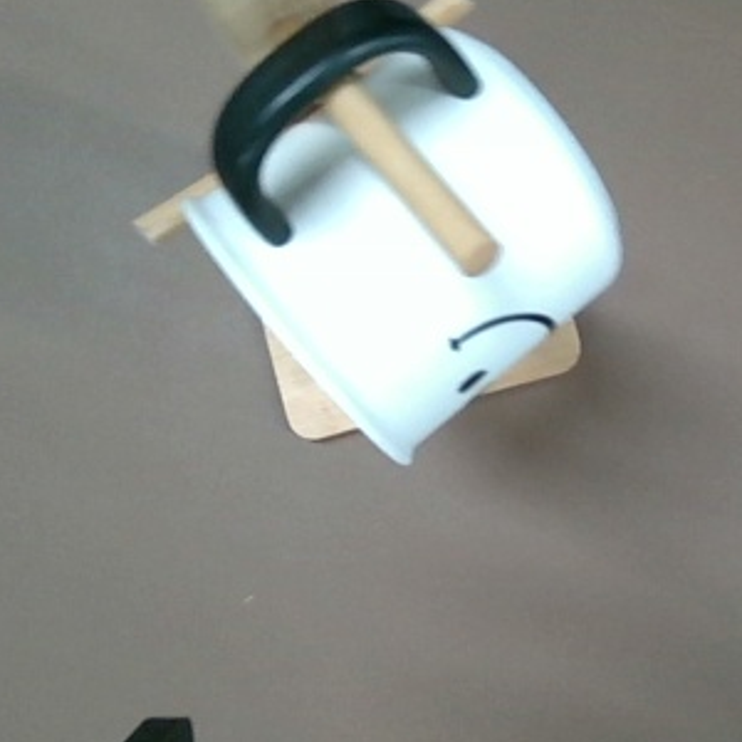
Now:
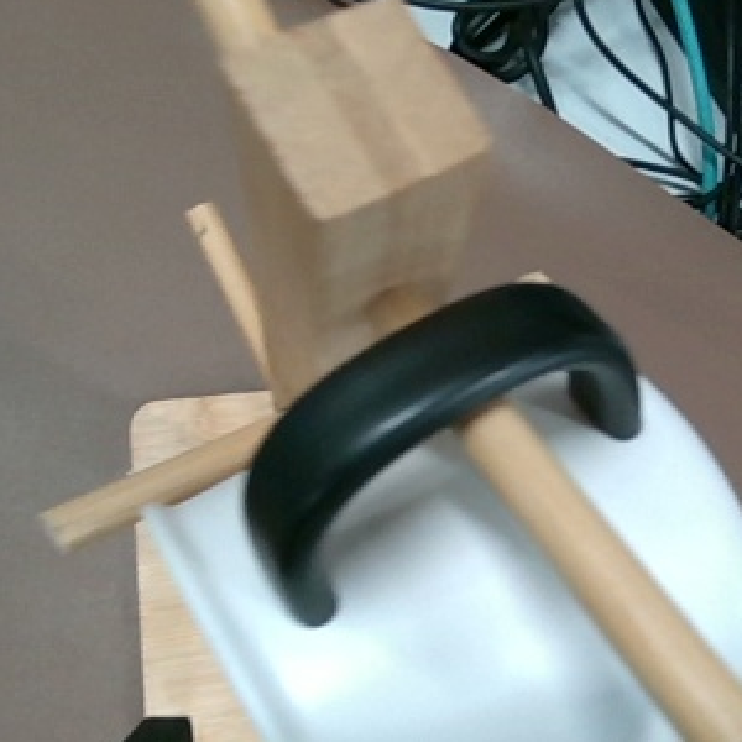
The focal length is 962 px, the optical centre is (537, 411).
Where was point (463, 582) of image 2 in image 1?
[370, 208]
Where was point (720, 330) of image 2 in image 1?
[728, 4]
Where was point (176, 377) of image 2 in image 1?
hidden
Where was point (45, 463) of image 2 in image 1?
hidden
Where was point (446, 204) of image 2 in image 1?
out of view
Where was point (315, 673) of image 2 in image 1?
[287, 275]
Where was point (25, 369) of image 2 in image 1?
[136, 144]
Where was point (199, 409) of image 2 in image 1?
hidden
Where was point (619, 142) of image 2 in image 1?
out of view
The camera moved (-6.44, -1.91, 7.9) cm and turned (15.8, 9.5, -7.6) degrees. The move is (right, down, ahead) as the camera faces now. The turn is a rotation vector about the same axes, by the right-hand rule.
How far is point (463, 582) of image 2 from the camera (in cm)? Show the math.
Same point in image 1: (370, 208)
Lens distortion: small
Corrected for the turn = (370, 208) rotated by (-15.8, -9.5, 7.6) degrees = (216, 442)
Disparity in x = 216 - 463 = -247 px
Pixels from centre = 216 - 537 = -321 px
Depth = (focal length · move right - pixels from centre · move ahead) / disparity = (962 · (-6.44) - (-321) · 7.9) / (-247) = (-6195.28 - (-2535.9)) / (-247) = -3659.38 / (-247) = 14.8 cm
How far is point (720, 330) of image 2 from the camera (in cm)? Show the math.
Same point in image 1: (728, 4)
Lens distortion: small
Corrected for the turn = (728, 4) rotated by (-15.8, -9.5, 7.6) degrees = (589, 311)
Disparity in x = 589 - 720 = -131 px
Pixels from centre = 589 - 537 = 52 px
Depth = (focal length · move right - pixels from centre · move ahead) / disparity = (962 · (-6.44) - 52 · 7.9) / (-131) = (-6195.28 - 410.8) / (-131) = -6606.08 / (-131) = 50.4 cm
